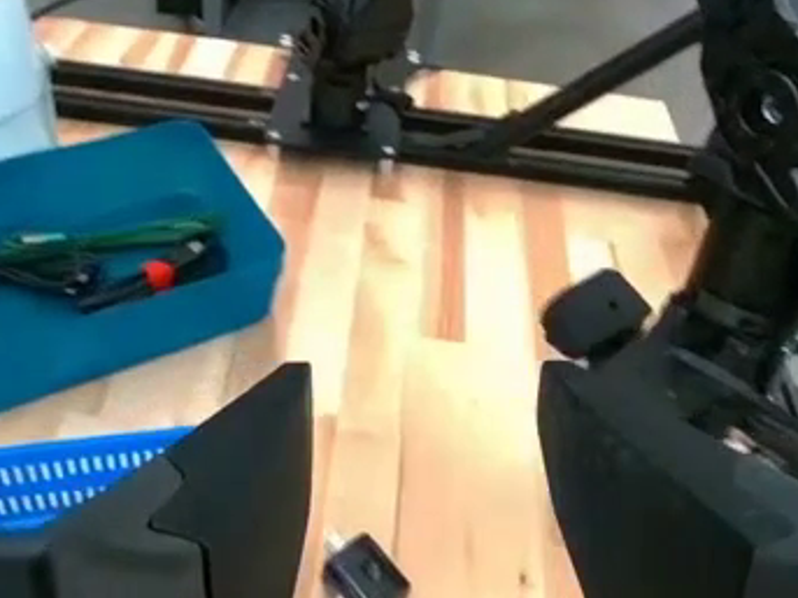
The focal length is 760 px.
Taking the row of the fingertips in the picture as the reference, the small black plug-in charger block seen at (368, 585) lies below it.
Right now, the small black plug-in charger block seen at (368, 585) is 32.5 cm from the gripper tips.
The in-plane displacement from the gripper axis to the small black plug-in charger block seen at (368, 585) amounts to 0.9 cm left and 23.9 cm down.
